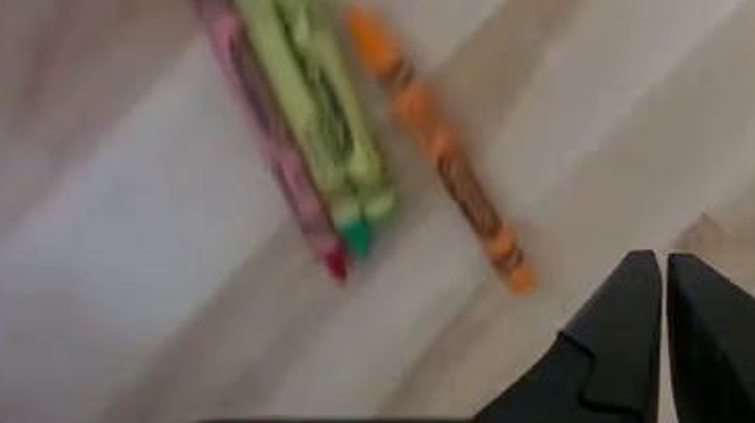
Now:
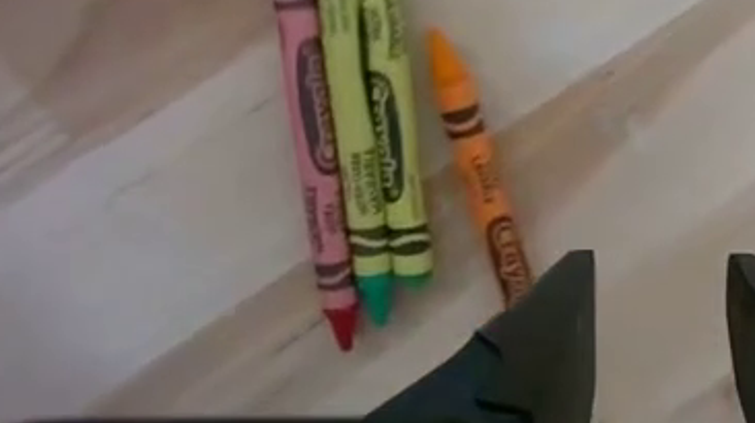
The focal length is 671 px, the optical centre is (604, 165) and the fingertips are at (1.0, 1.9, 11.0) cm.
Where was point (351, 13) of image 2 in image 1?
[267, 5]
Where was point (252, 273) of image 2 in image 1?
[247, 236]
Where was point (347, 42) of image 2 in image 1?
[271, 34]
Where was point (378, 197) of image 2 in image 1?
[335, 155]
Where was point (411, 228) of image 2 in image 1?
[370, 175]
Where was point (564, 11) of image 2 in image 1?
out of view
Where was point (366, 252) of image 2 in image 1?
[338, 205]
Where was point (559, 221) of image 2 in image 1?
[500, 140]
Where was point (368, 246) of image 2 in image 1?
[337, 199]
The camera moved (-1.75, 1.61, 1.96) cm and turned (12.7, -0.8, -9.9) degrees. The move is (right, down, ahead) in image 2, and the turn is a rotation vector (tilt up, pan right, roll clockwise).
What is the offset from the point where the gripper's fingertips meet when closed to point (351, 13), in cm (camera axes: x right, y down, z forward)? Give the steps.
Match in image 1: (267, 5)
Lens distortion: small
Corrected for the turn = (267, 5) rotated by (-12.7, 0.8, 9.9) degrees = (309, 105)
Parallax in y = 105 - 13 = 92 px
Pixels from centre = 105 - 165 = -60 px
Depth = (focal length * move down - pixels from centre * move ahead) / parallax = (671 * 1.61 - (-60) * 1.96) / 92 = (1080.31 - (-117.6)) / 92 = 1197.91 / 92 = 13.0 cm
Right of the camera = (x - centre x) * depth / focal length = (351 - 604) * 13.0 / 671 = -4.9 cm
Down from the camera = (y - centre y) * depth / focal length = (13 - 165) * 13.0 / 671 = -2.9 cm
From the fingertips = (right, down, depth) - fingertips = (-4.9, -2.9, 13.0) - (1.0, 1.9, 11.0) = (-5.9, -4.8, 2.0) cm
Between the fingers? no
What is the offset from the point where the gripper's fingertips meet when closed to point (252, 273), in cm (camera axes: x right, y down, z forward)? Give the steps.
Match in image 1: (247, 236)
Lens distortion: small
Corrected for the turn = (247, 236) rotated by (-12.7, 0.8, 9.9) degrees = (225, 325)
Parallax in y = 325 - 273 = 52 px
Pixels from centre = 325 - 165 = 160 px
Depth = (focal length * move down - pixels from centre * move ahead) / parallax = (671 * 1.61 - 160 * 1.96) / 52 = (1080.31 - 313.6) / 52 = 766.71 / 52 = 14.7 cm
Right of the camera = (x - centre x) * depth / focal length = (252 - 604) * 14.7 / 671 = -7.7 cm
Down from the camera = (y - centre y) * depth / focal length = (273 - 165) * 14.7 / 671 = 2.4 cm
From the fingertips = (right, down, depth) - fingertips = (-7.7, 2.4, 14.7) - (1.0, 1.9, 11.0) = (-8.7, 0.5, 3.7) cm
Between the fingers? no
